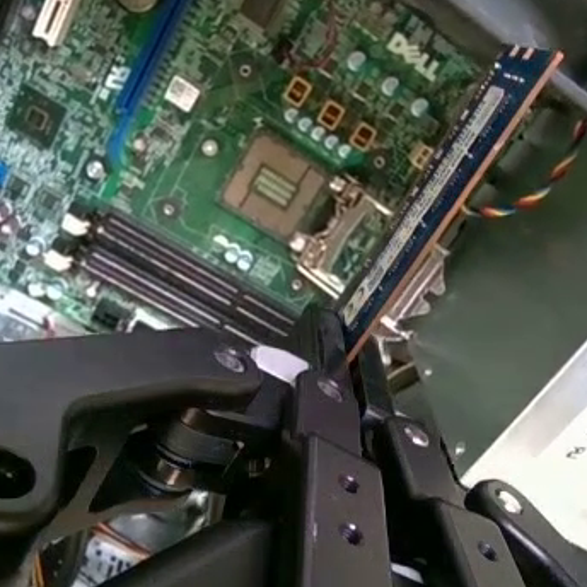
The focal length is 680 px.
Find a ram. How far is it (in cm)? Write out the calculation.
Position in the image: (449, 178)
Edge pixels: (343, 329), (538, 47)
Span in pixels = √((538 − 343)² + (329 − 47)²) = 343 px
True span ≈ 6.8 cm
Distance from the camera = focal length × true span / span in pixels = 680 × 6.8 / 343 = 13.5 cm
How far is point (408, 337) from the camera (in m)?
0.341
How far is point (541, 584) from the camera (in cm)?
10.3
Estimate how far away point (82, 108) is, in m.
0.312
